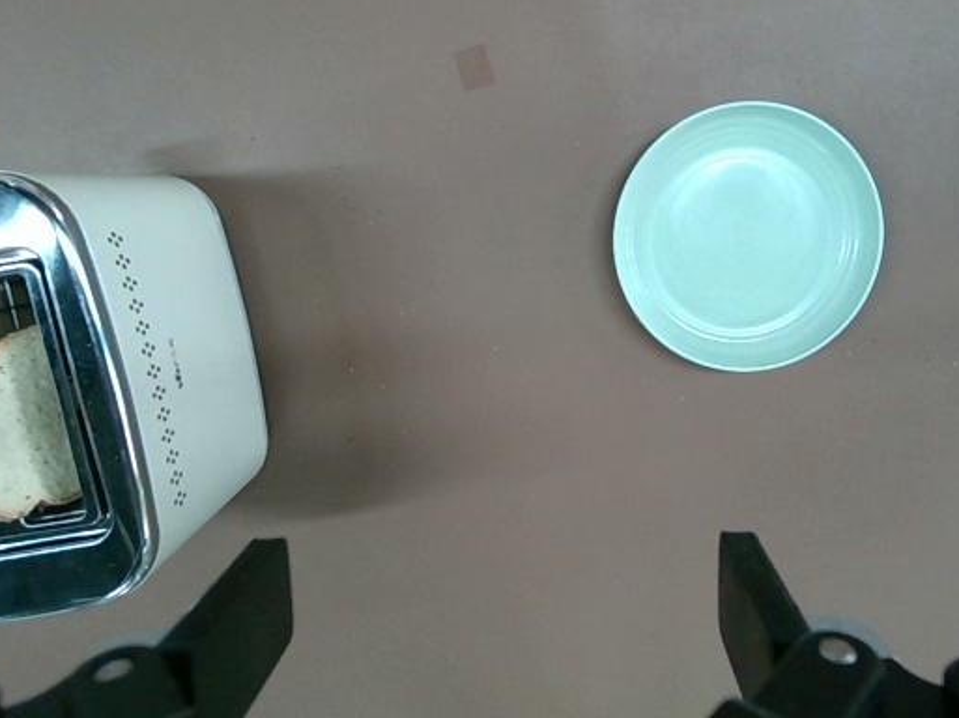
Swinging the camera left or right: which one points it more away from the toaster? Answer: Right.
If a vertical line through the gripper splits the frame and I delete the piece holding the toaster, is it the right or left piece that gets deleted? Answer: Left.
